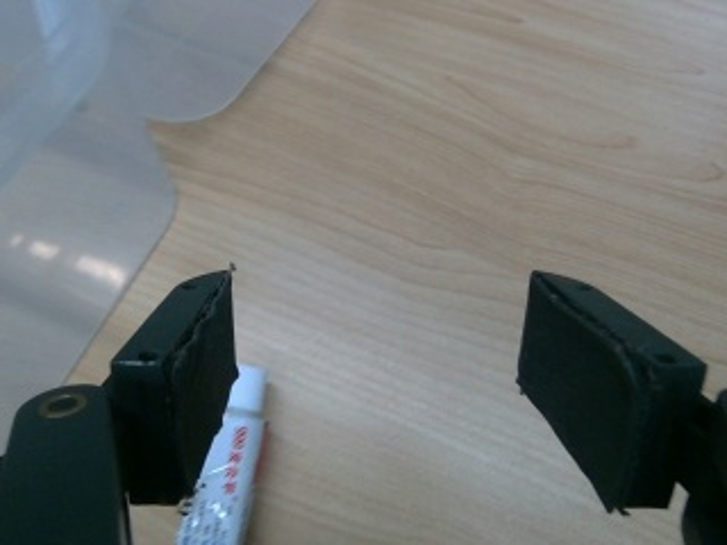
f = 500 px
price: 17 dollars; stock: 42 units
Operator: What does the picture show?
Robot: An open black gripper is above a light wood-grain surface, with a white tube with red lettering by the left finger and a translucent plastic sheet at the upper left.
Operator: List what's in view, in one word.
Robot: tube, plastic, gripper, wood
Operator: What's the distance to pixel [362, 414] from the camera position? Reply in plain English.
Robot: The depth is 19.2 centimeters.
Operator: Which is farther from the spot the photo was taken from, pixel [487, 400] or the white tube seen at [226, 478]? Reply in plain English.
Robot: Probably pixel [487, 400].
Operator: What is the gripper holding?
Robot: Nothing, it's open
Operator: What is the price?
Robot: 17 dollars
